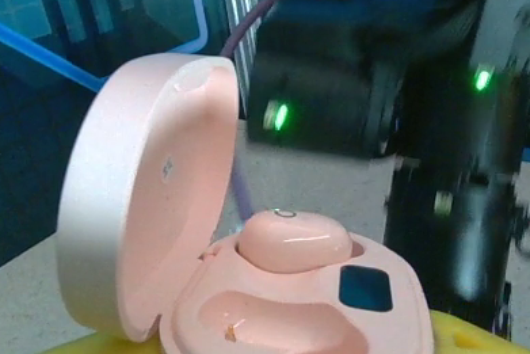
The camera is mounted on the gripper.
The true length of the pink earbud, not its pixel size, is 2.0cm.
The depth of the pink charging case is 7.6cm.
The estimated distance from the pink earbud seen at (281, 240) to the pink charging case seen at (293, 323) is 1.7cm.
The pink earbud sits 9.0cm from the camera.
